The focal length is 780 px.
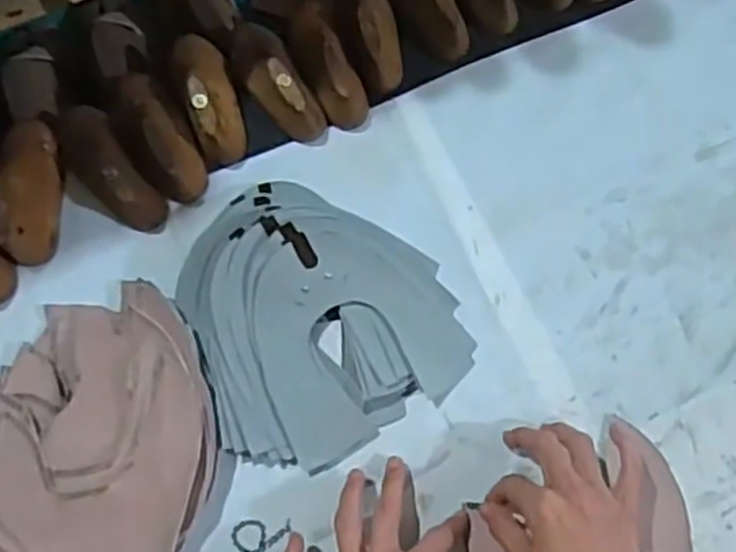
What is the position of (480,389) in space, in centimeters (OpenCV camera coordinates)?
(9.4, 9.3, 64.1)

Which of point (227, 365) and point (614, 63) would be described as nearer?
point (227, 365)

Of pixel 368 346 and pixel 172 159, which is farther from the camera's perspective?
pixel 172 159

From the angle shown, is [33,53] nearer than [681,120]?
No

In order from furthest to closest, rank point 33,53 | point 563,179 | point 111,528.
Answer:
point 33,53
point 563,179
point 111,528

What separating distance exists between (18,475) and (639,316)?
1.644ft

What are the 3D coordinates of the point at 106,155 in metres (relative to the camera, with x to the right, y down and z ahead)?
(-0.217, -0.103, 0.695)

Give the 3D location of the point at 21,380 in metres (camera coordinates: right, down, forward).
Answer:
(-0.274, 0.082, 0.679)

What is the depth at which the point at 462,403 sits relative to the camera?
0.640 m

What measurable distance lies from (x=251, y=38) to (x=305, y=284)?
0.854ft

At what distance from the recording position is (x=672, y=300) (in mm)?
644

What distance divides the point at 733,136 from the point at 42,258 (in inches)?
24.59

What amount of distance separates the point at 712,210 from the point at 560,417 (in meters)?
0.232

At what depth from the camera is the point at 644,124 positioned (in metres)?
0.701

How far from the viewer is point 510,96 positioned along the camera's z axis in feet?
2.366

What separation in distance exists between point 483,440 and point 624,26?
41.7 cm

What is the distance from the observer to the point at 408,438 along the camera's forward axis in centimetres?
63.4

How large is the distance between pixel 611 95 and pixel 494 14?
0.443ft

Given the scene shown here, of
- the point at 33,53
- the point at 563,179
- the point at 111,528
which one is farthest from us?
the point at 33,53

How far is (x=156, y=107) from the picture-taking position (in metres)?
0.722

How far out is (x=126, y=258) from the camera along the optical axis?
2.378ft

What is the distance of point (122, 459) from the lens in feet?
2.033

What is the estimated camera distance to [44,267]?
2.417ft
